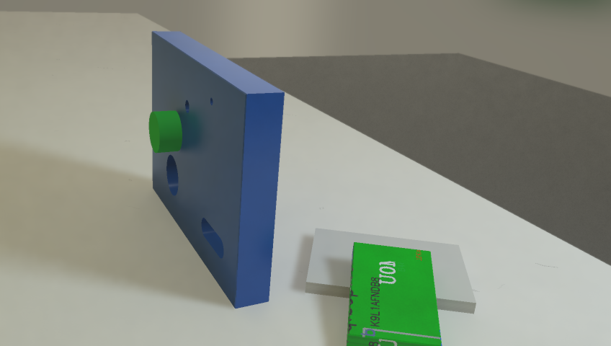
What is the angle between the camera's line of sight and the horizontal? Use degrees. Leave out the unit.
21
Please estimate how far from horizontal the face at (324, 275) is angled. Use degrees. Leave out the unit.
0
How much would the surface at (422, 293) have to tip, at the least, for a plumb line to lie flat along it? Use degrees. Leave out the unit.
81
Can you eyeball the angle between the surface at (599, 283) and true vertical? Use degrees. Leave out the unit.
90
